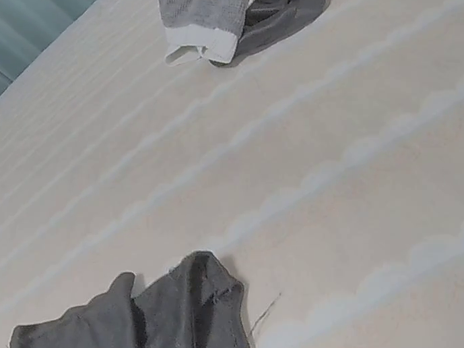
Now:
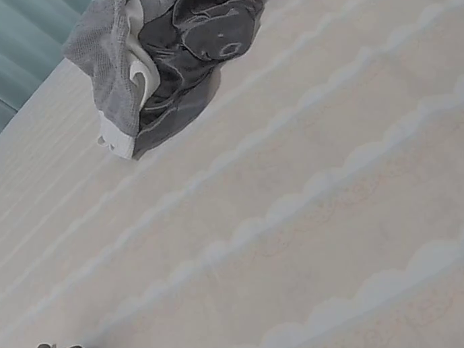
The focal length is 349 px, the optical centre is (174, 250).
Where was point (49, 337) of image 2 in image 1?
[129, 266]
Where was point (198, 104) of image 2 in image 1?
[311, 11]
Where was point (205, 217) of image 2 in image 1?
[371, 95]
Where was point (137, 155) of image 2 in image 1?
[236, 59]
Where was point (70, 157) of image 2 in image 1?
[118, 87]
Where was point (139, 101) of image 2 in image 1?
out of view
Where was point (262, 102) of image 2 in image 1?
[400, 4]
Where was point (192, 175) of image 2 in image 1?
[333, 64]
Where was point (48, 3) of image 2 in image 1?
out of view
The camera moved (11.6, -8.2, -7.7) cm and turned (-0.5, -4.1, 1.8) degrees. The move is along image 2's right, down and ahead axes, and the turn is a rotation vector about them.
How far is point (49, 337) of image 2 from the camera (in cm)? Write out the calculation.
Match in image 1: (129, 266)
Lens distortion: too large to triangulate
Estimated depth ≈ 34.7 cm
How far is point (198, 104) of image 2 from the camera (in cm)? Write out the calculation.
Match in image 1: (311, 11)
Lens distortion: too large to triangulate
Estimated depth ≈ 32.9 cm
